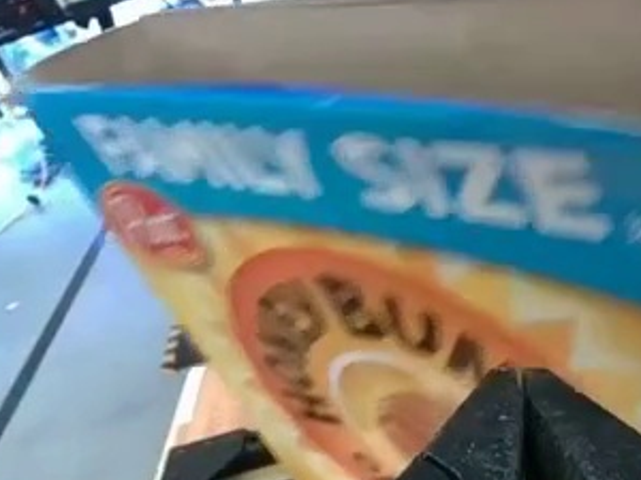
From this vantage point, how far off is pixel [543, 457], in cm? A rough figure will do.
Its depth is about 8 centimetres.
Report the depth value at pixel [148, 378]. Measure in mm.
It's 2200 millimetres away.
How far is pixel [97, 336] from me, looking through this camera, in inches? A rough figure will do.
Depth: 100 inches.
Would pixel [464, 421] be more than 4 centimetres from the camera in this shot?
yes
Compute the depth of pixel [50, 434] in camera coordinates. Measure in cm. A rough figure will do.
It's roughly 216 centimetres from the lens.
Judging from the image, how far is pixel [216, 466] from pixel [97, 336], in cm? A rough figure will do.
Just about 217 centimetres.
